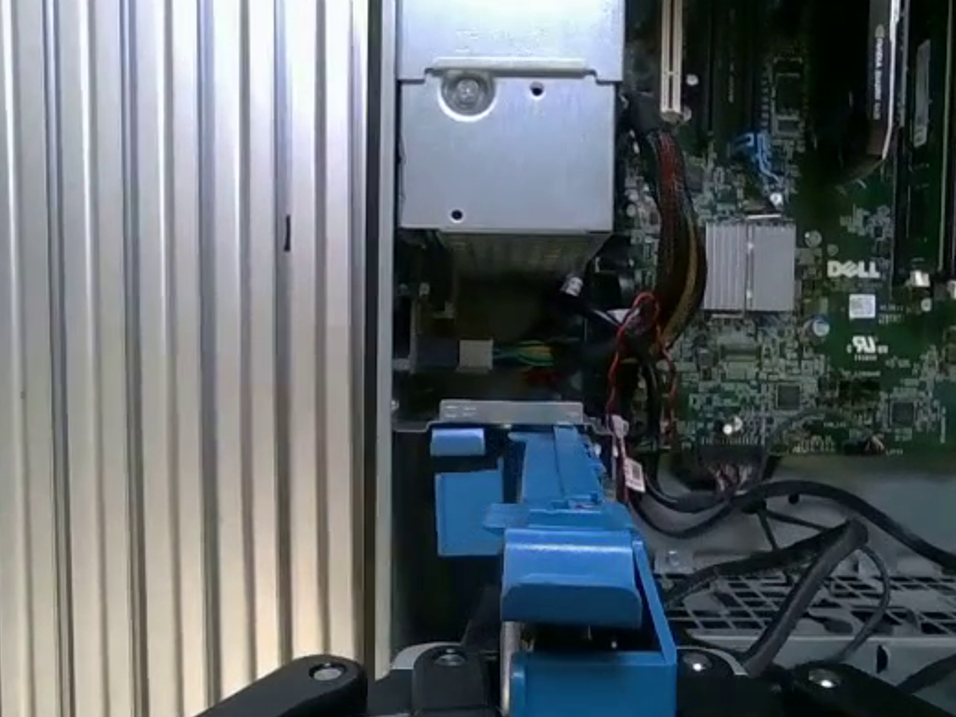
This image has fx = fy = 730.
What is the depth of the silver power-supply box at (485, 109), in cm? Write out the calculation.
True size ≈ 6.3 cm
Opposite edges: (399, 109), (614, 109)
Size in pixels = 614 - 399 = 215 px
Depth = focal length * true size / size in pixels = 730 * 6.3 / 215 = 21.4 cm
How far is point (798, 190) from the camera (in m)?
0.356
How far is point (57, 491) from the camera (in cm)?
38.2
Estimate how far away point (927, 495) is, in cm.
37.7
